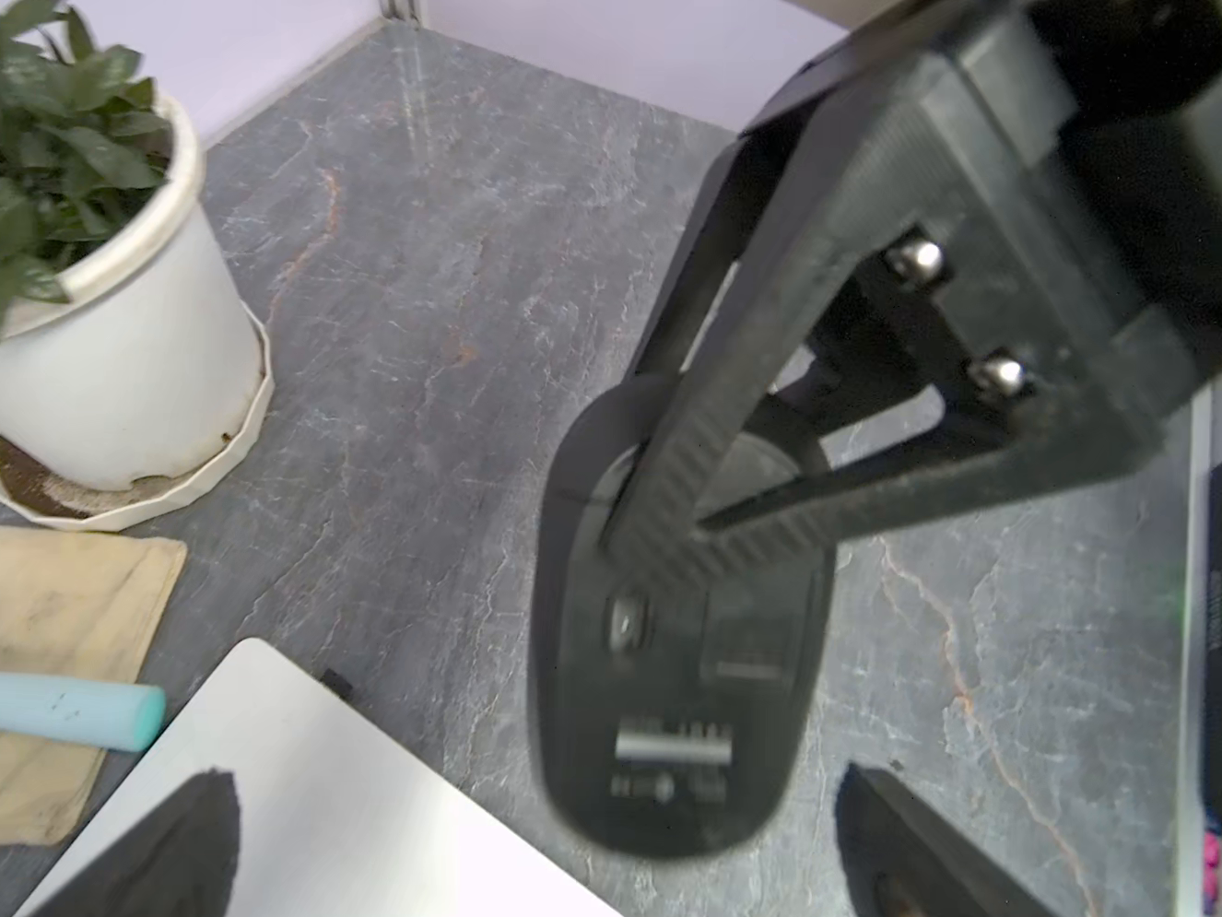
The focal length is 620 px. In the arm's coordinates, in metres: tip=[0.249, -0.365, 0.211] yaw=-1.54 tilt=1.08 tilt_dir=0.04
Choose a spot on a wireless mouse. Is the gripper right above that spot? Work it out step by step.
Wireless mouse: pixel (675, 706)
Going straight down, the gripper lands at: (535, 878)
Error right in the picture: about 0.026 m
Error up in the picture: about 0.015 m
Picture right, in the arm's axes = (cos(yaw), sin(yaw)) = (cos(-1.54), sin(-1.54)) = (0.031, -1.000)
Picture up, in the arm's axes = (-sin(yaw), cos(yaw)) = (1.000, 0.031)
Move = error right * picture right + error up * picture up = 0.026 * (0.031, -1.000) + 0.015 * (1.000, 0.031) = (0.016, -0.026) m
Goal = tip + move = (0.249, -0.365) + (0.016, -0.026) = (0.265, -0.391) m
Length of the move = sqrt(0.016^2 + (-0.026)^2) = 0.031 m
Lined up (within 0.02 m)? 0.031 >= 0.02, so no
